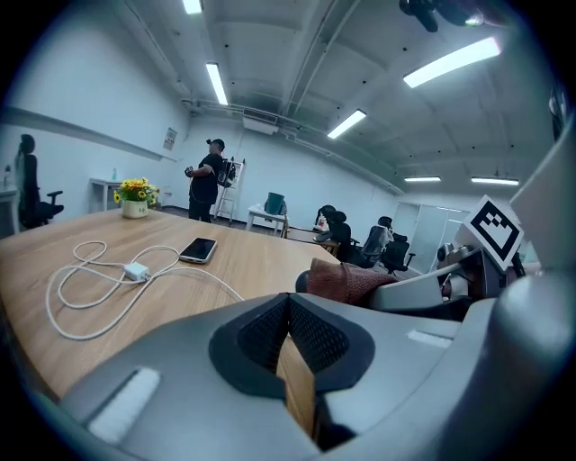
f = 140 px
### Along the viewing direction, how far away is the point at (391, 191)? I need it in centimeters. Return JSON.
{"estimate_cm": 484.9}

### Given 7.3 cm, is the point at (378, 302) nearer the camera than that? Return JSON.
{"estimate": false}

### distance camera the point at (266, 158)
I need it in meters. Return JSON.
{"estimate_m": 3.786}

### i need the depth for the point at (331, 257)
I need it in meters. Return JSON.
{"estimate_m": 0.683}

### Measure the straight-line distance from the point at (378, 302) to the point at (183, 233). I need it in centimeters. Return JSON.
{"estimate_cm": 60.4}

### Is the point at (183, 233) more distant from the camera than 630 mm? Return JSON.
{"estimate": false}

